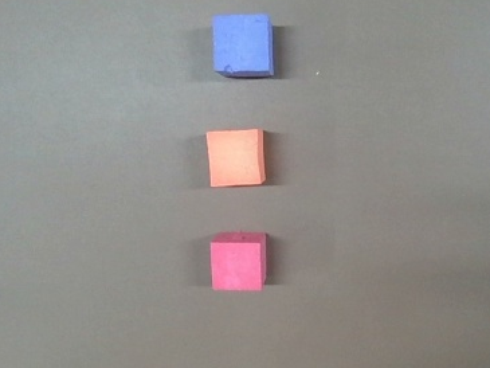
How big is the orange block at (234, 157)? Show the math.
True size ≈ 6.2 cm
Opposite edges: (209, 159), (264, 156)
Size in the image = sqrt((264 - 209)^2 + (159 - 156)^2) = 55 px
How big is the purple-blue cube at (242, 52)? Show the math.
True size ≈ 6.4 cm
Opposite edges: (241, 15), (244, 77)
Size in the image = sqrt((244 - 241)^2 + (77 - 15)^2) = 62 px
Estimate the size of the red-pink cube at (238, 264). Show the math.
True size ≈ 6.9 cm
Opposite edges: (238, 233), (238, 289)
Size in the image = 289 - 233 = 56 px
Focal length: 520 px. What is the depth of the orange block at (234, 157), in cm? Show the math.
Distance = focal length * true size / size in the image = 520 * 6.2 / 55 = 58.6 cm
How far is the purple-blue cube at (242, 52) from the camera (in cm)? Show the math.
Distance = focal length * true size / size in the image = 520 * 6.4 / 62 = 53.7 cm
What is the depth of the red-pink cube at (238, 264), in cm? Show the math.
Distance = focal length * true size / size in the image = 520 * 6.9 / 56 = 64.1 cm
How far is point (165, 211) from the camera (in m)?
0.670
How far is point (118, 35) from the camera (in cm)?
62.4
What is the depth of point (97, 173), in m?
0.661
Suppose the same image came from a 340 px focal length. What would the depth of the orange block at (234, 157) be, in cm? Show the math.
Distance = focal length * true size / size in the image = 340 * 6.2 / 55 = 38.3 cm
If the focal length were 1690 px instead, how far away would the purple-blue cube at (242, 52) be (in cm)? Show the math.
Distance = focal length * true size / size in the image = 1690 * 6.4 / 62 = 174.5 cm
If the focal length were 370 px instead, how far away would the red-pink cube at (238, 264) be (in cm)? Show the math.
Distance = focal length * true size / size in the image = 370 * 6.9 / 56 = 45.6 cm
